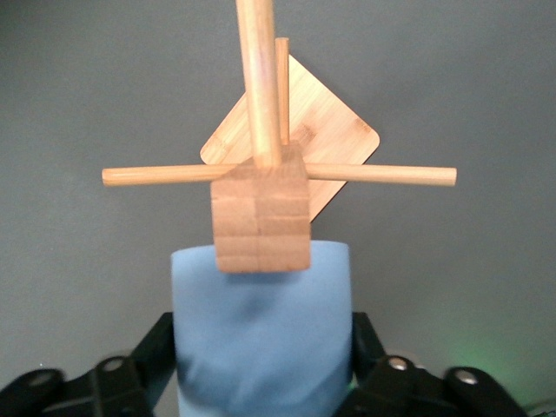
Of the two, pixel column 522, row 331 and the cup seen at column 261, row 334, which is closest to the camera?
the cup seen at column 261, row 334

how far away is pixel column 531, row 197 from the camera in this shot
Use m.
0.419 m

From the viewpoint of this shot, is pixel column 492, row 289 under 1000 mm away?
yes

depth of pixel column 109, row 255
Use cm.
45.1 cm

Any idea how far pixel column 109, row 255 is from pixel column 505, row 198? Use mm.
521 mm

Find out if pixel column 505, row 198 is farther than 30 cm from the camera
yes

